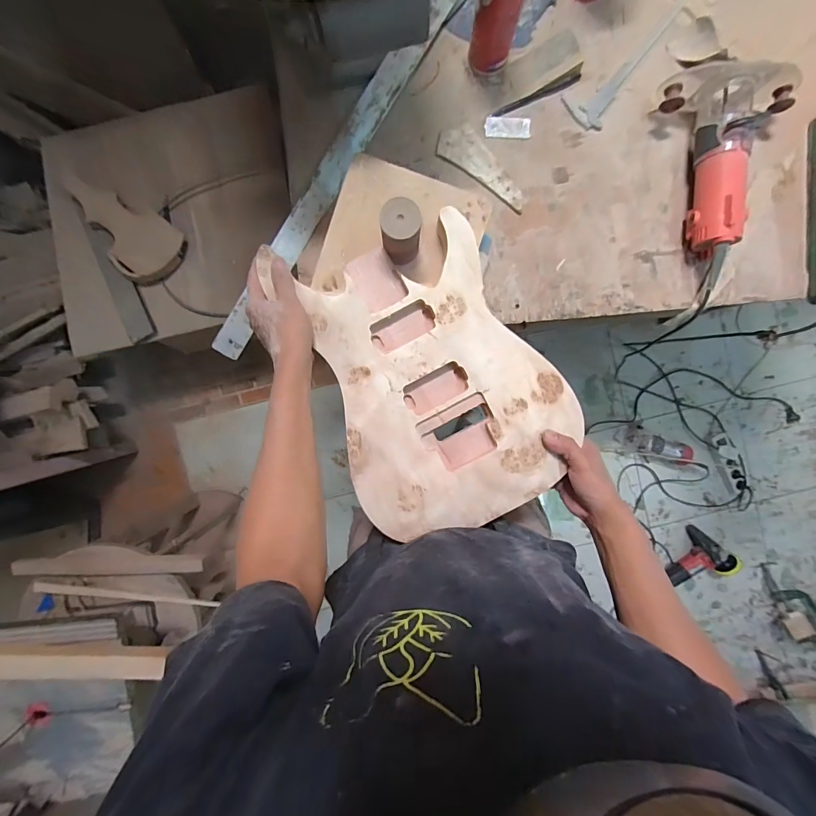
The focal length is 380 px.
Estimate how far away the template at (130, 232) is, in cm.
100.9
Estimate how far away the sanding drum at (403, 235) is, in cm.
47.1
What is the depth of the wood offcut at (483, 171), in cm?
63.9
